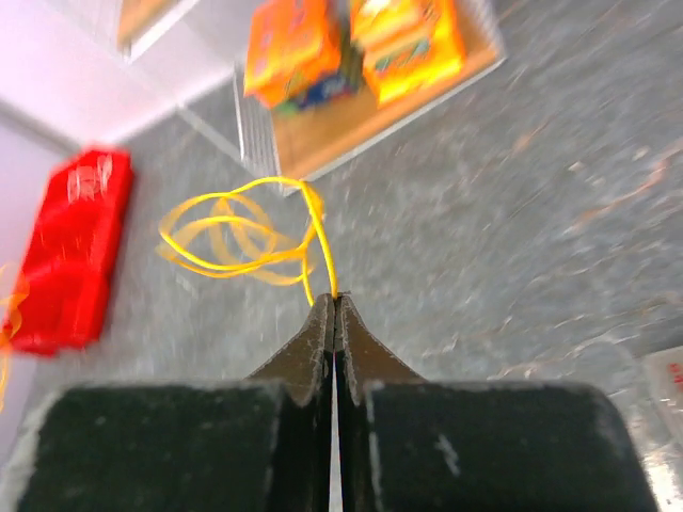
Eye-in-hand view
camera-to-point at (x=681, y=287) distance - 29.5 cm
camera range to the point at (x=672, y=305) - 29.4 cm
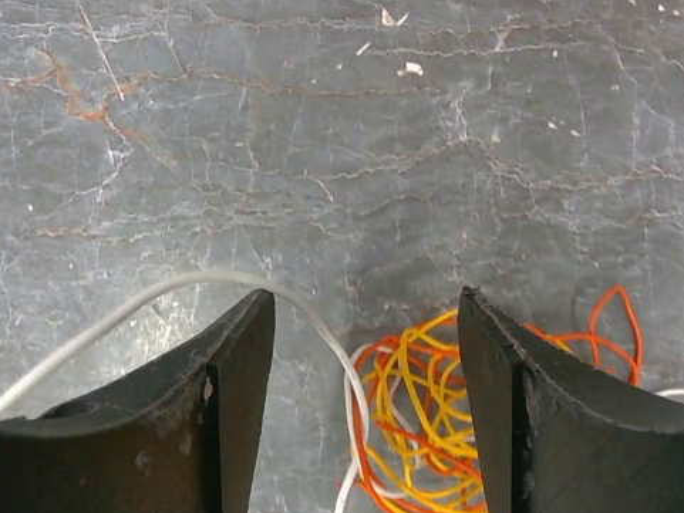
camera-to-point at (x=361, y=468) distance - 21.8 cm
camera range to the point at (x=444, y=425) - 21.9 cm
